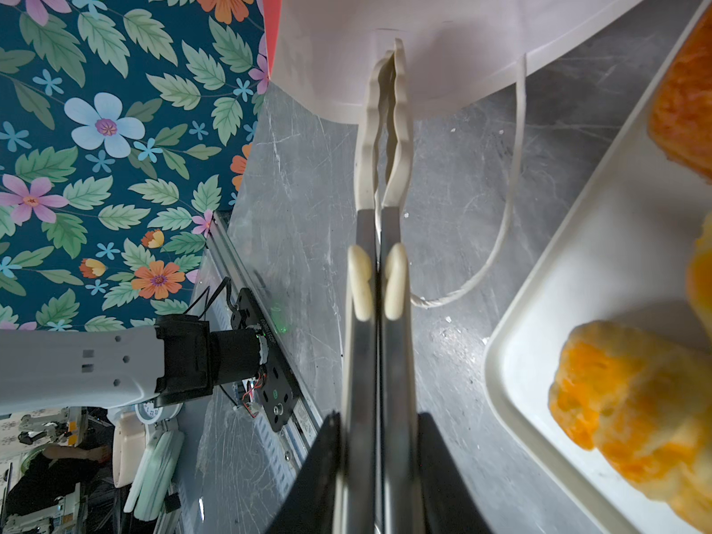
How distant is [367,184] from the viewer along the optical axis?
0.371 feet

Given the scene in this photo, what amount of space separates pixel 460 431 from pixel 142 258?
0.653 m

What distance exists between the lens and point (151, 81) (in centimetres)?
47.9

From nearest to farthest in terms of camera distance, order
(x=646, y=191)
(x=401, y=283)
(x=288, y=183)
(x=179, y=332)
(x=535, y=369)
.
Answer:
(x=401, y=283), (x=646, y=191), (x=535, y=369), (x=179, y=332), (x=288, y=183)

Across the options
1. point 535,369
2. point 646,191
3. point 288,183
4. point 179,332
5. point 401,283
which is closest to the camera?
point 401,283

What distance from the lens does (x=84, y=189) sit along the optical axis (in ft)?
1.696

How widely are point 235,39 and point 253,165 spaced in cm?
19.3

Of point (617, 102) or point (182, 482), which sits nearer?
point (617, 102)

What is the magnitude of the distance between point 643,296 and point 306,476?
17.4cm

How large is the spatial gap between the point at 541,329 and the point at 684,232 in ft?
0.263

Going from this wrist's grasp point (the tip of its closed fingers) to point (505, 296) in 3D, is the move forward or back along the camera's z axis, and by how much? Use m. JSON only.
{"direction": "forward", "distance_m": 0.100}

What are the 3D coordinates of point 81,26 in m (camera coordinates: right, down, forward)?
(-0.364, -0.299, 0.416)

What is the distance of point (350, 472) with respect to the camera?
0.076 m

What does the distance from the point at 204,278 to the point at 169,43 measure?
0.396m

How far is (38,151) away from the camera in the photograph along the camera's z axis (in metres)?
0.466

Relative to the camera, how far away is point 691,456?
10.1 centimetres

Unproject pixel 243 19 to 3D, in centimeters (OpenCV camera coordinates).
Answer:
(-18.0, -37.5, 48.5)

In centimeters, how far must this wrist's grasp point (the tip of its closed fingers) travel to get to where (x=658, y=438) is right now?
10.9

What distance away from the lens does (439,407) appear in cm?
22.9

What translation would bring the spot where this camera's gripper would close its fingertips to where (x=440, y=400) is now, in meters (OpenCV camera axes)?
(0.060, 0.048, 0.133)

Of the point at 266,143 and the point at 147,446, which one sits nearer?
the point at 266,143

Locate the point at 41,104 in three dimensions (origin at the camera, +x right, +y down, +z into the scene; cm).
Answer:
(-43.4, -21.1, 44.1)

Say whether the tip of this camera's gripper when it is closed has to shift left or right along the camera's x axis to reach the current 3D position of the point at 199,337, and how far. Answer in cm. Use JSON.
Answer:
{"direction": "left", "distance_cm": 18.1}

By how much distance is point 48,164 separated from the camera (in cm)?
48.0

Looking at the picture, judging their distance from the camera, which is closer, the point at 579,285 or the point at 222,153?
the point at 579,285

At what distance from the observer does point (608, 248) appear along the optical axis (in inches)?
5.97

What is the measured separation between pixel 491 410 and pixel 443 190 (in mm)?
154
